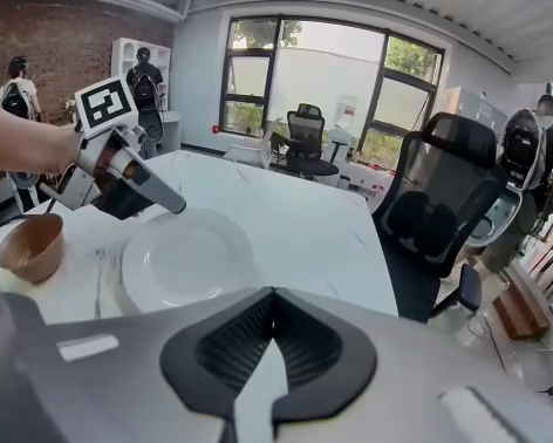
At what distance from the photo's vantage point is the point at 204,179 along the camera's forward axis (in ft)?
1.433

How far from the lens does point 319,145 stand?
2097 mm

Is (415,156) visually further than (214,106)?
No

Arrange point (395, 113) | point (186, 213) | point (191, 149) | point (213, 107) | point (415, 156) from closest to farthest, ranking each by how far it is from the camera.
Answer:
point (186, 213), point (415, 156), point (395, 113), point (213, 107), point (191, 149)

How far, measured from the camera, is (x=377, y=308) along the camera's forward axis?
0.685 feet

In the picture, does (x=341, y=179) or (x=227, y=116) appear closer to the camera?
(x=341, y=179)

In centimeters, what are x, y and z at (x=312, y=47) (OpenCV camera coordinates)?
(56.9, -267.4, 195.6)

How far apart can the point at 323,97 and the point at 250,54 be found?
1519 millimetres

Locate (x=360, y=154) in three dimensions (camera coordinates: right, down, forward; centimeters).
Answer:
(136.0, -106.2, 256.4)

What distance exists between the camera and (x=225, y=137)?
2871 mm

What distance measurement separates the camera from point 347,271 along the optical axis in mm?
260

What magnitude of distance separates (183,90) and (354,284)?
387.7 centimetres

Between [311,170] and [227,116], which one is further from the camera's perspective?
[227,116]

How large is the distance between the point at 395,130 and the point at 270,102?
2.112 metres

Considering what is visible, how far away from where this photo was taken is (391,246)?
848 millimetres

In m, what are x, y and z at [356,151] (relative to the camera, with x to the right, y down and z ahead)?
(1.295, -1.095, 2.552)

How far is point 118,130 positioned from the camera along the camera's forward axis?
0.138 m

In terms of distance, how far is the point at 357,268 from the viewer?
266mm

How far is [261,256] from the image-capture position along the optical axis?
261 millimetres

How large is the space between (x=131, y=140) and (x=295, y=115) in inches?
83.59

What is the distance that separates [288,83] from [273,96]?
0.334 metres

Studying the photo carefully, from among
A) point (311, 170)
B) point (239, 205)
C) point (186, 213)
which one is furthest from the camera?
point (311, 170)

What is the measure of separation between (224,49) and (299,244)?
12.005 ft
